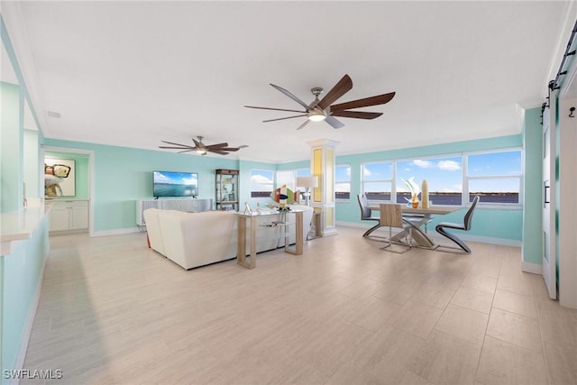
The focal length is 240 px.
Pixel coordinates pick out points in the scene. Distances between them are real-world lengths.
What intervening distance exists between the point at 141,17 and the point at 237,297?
101 inches

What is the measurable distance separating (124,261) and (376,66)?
14.6 ft

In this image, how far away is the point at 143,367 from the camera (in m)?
1.51

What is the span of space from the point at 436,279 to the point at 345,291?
131 cm

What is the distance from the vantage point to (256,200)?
9609 mm

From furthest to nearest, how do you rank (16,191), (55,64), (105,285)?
(105,285), (55,64), (16,191)

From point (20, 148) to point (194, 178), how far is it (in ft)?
19.4

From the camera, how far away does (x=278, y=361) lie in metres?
1.58

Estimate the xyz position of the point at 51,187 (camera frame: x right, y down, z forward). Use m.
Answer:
(-6.14, -0.12, 6.22)

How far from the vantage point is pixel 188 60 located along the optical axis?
2352 millimetres

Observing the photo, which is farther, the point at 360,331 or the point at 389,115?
the point at 389,115

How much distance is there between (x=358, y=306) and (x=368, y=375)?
90 centimetres

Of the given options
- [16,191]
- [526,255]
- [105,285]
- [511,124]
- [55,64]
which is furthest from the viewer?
[511,124]

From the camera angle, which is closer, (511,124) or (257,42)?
(257,42)

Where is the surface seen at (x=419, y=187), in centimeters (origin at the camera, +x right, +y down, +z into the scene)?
(324, -11, 593)

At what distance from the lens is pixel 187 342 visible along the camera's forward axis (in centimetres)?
177

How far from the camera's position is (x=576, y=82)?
2.07m

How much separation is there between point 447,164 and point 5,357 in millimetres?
7324

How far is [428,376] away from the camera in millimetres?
1451

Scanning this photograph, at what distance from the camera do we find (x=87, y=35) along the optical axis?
1956mm

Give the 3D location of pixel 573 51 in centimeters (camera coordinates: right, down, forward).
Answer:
(221, -109, 185)

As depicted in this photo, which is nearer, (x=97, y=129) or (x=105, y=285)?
(x=105, y=285)

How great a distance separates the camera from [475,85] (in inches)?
114
